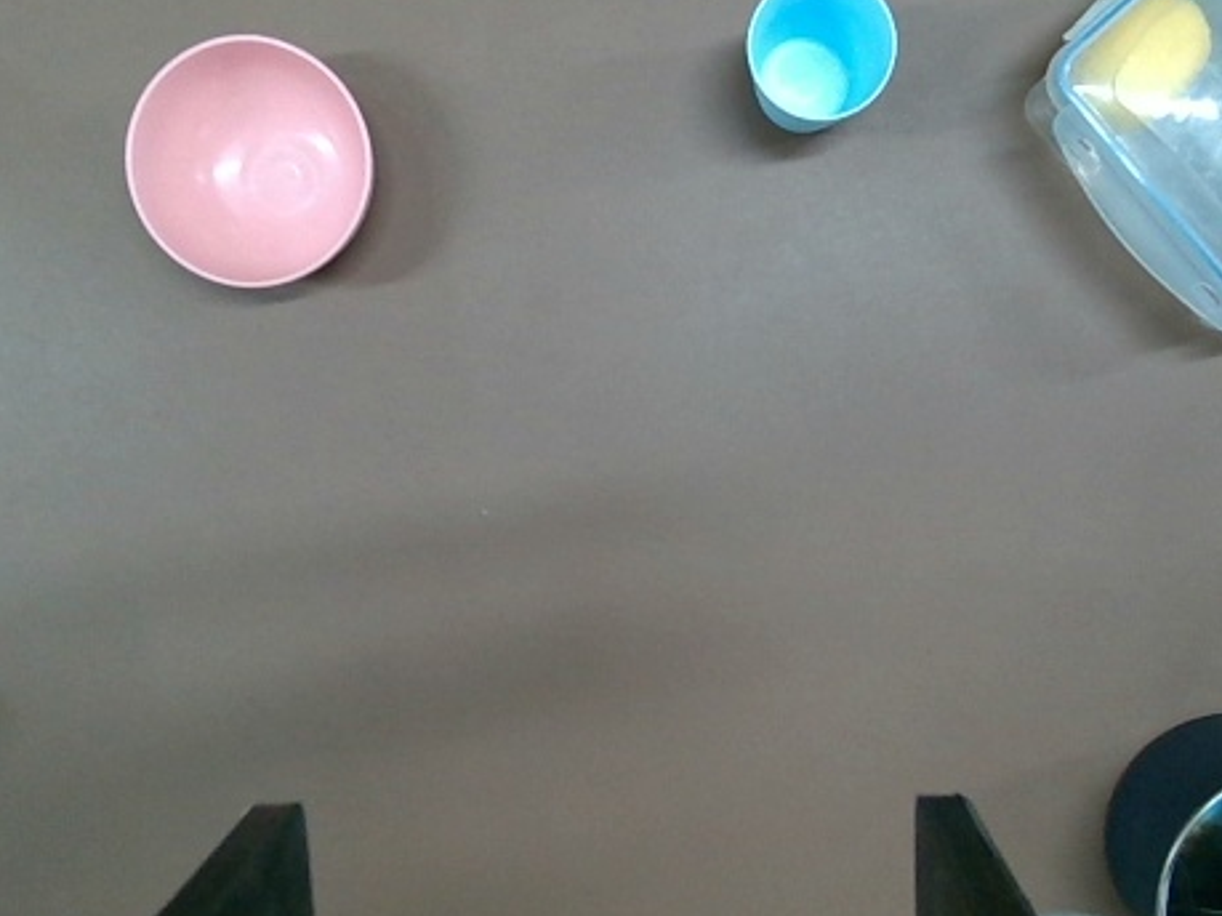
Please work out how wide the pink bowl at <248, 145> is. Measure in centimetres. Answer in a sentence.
The width across the pink bowl at <248, 145> works out to 13.1cm.
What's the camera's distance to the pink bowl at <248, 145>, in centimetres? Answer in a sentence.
The range from the camera to the pink bowl at <248, 145> is 58.9cm.
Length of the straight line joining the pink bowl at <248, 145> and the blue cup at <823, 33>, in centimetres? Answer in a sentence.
The direct distance between the pink bowl at <248, 145> and the blue cup at <823, 33> works out to 33.5cm.
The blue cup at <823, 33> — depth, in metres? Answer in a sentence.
Relative to the camera, the blue cup at <823, 33> sits at a depth of 0.581m.
